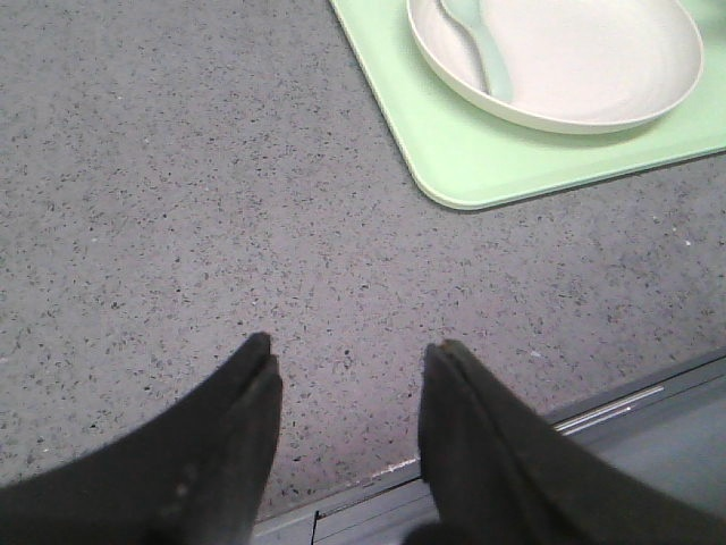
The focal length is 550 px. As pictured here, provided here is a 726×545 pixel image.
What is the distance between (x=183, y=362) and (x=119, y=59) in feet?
0.79

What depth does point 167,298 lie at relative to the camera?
1.007 ft

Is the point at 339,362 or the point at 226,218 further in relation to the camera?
the point at 226,218

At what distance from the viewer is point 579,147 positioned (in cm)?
39.0

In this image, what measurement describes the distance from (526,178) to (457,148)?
50 millimetres

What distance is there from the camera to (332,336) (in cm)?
30.3

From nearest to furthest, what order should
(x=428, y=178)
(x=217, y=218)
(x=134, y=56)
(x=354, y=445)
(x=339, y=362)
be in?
(x=354, y=445), (x=339, y=362), (x=217, y=218), (x=428, y=178), (x=134, y=56)

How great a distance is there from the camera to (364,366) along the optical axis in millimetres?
296

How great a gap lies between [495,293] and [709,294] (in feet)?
0.43

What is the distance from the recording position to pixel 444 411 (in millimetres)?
107

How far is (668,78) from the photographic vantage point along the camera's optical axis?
0.42m

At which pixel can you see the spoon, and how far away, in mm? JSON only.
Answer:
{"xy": [482, 47], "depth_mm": 423}

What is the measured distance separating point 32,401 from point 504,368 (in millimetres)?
239

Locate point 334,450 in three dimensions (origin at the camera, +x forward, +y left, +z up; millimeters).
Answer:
(272, 15, -99)

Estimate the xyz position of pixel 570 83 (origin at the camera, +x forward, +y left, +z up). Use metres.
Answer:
(0.422, -0.155, 0.123)

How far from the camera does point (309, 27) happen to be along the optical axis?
0.44 metres

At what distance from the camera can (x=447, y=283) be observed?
32.7cm

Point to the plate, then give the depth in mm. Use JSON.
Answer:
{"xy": [567, 63], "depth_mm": 434}

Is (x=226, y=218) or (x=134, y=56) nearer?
(x=226, y=218)
